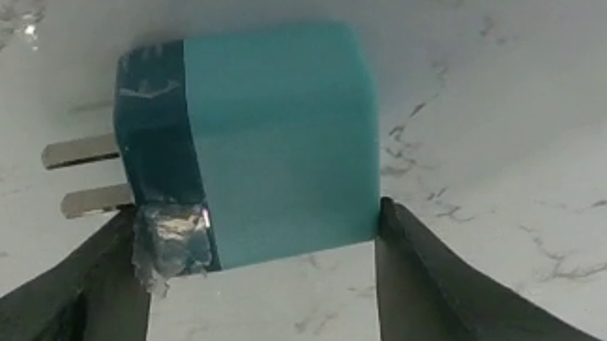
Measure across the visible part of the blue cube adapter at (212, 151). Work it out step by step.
Actual size ≈ 4.3 cm
Endpoints: (199, 38), (227, 267)
Size in pixels = √((227 - 199)² + (267 - 38)²) = 231 px
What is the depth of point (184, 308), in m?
0.187
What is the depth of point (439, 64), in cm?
15.3
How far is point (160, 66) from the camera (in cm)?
13.0
